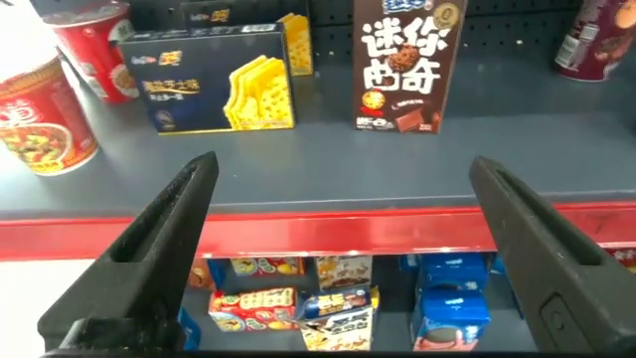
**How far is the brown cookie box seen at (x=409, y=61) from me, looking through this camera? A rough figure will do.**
approx. 29 cm

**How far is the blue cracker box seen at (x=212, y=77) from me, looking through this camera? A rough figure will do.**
approx. 32 cm

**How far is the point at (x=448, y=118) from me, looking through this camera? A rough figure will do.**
approx. 35 cm

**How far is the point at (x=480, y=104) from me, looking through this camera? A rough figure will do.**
approx. 37 cm

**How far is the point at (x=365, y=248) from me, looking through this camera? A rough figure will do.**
approx. 27 cm

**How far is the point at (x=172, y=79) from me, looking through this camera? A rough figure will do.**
approx. 32 cm

